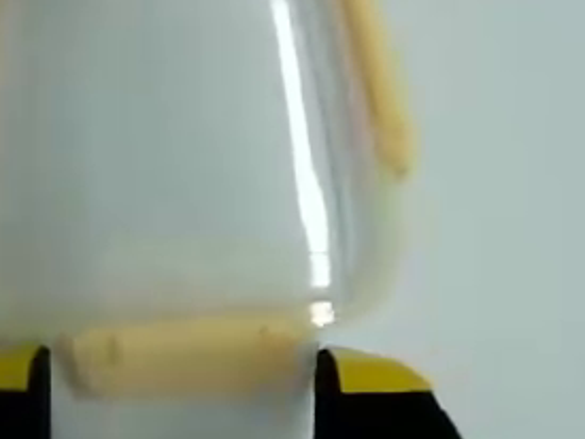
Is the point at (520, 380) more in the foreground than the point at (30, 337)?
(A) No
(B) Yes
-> A
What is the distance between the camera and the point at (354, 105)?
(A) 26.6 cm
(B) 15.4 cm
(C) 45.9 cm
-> B
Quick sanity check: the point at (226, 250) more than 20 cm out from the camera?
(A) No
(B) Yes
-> A
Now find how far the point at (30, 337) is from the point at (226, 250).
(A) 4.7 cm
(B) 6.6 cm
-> B
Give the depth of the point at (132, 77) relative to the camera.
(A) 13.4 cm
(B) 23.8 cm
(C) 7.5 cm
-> A
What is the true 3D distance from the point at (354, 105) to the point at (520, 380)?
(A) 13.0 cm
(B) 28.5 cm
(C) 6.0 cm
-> A
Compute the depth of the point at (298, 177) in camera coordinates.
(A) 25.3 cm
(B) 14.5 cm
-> B
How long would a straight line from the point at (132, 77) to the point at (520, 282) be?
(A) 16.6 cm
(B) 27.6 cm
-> A
